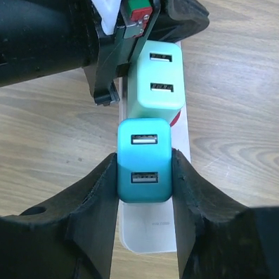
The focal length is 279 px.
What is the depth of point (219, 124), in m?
0.294
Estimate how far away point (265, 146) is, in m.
0.296
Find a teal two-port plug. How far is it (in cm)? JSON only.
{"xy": [144, 178], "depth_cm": 12.1}
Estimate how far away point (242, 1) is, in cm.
27.6
